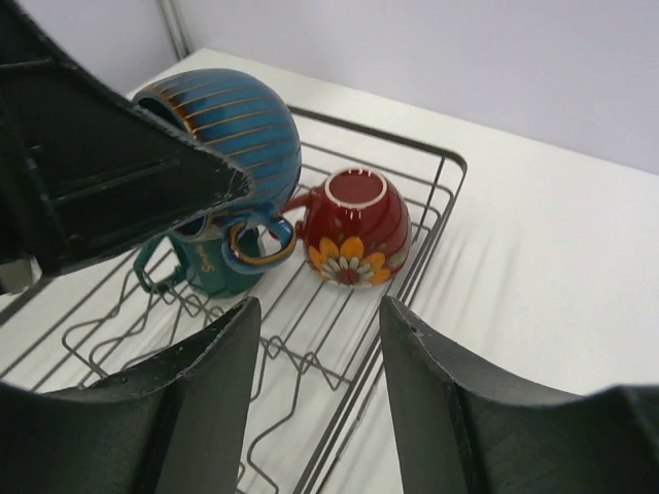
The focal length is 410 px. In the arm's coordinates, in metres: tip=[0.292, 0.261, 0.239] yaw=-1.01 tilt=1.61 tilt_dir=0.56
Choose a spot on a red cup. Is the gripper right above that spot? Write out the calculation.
Red cup: pixel (353, 231)
Going straight down, the gripper lands at: (333, 466)
Offset right in the image ~ 0.022 m
Offset up in the image ~ 0.162 m
Image right, in the arm's axes = (cos(yaw), sin(yaw)) = (cos(-1.01), sin(-1.01)) = (0.532, -0.847)
Image up, in the arm's axes = (-sin(yaw), cos(yaw)) = (0.847, 0.532)
Move = offset right * image right + offset up * image up = 0.022 * (0.532, -0.847) + 0.162 * (0.847, 0.532) = (0.149, 0.068) m
Goal = tip + move = (0.292, 0.261) + (0.149, 0.068) = (0.441, 0.329) m
Length of the move = sqrt(0.149**2 + 0.068**2) = 0.164 m
Lined up (within 0.02 m)? 0.164 >= 0.02, so no
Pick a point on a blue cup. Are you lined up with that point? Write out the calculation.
Blue cup: pixel (224, 107)
Going straight down, the gripper lands at: (333, 466)
Offset right in the image ~ -0.041 m
Offset up in the image ~ 0.083 m
Image right, in the arm's axes = (cos(yaw), sin(yaw)) = (cos(-1.01), sin(-1.01)) = (0.532, -0.847)
Image up, in the arm's axes = (-sin(yaw), cos(yaw)) = (0.847, 0.532)
Move = offset right * image right + offset up * image up = -0.041 * (0.532, -0.847) + 0.083 * (0.847, 0.532) = (0.048, 0.079) m
Goal = tip + move = (0.292, 0.261) + (0.048, 0.079) = (0.340, 0.340) m
Length of the move = sqrt(0.048**2 + 0.079**2) = 0.092 m
Lined up (within 0.02 m)? 0.092 >= 0.02, so no
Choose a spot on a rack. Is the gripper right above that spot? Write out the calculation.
Rack: pixel (316, 375)
Going straight down, the gripper lands at: (333, 466)
Offset right in the image ~ -0.015 m
Offset up in the image ~ 0.074 m
Image right, in the arm's axes = (cos(yaw), sin(yaw)) = (cos(-1.01), sin(-1.01)) = (0.532, -0.847)
Image up, in the arm's axes = (-sin(yaw), cos(yaw)) = (0.847, 0.532)
Move = offset right * image right + offset up * image up = -0.015 * (0.532, -0.847) + 0.074 * (0.847, 0.532) = (0.055, 0.052) m
Goal = tip + move = (0.292, 0.261) + (0.055, 0.052) = (0.347, 0.313) m
Length of the move = sqrt(0.055**2 + 0.052**2) = 0.076 m
Lined up (within 0.02 m)? 0.076 >= 0.02, so no
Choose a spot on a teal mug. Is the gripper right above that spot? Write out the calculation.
Teal mug: pixel (202, 267)
Going straight down, the gripper lands at: (333, 466)
Offset right in the image ~ -0.114 m
Offset up in the image ~ 0.146 m
Image right, in the arm's axes = (cos(yaw), sin(yaw)) = (cos(-1.01), sin(-1.01)) = (0.532, -0.847)
Image up, in the arm's axes = (-sin(yaw), cos(yaw)) = (0.847, 0.532)
Move = offset right * image right + offset up * image up = -0.114 * (0.532, -0.847) + 0.146 * (0.847, 0.532) = (0.063, 0.174) m
Goal = tip + move = (0.292, 0.261) + (0.063, 0.174) = (0.355, 0.435) m
Length of the move = sqrt(0.063**2 + 0.174**2) = 0.185 m
Lined up (within 0.02 m)? 0.185 >= 0.02, so no
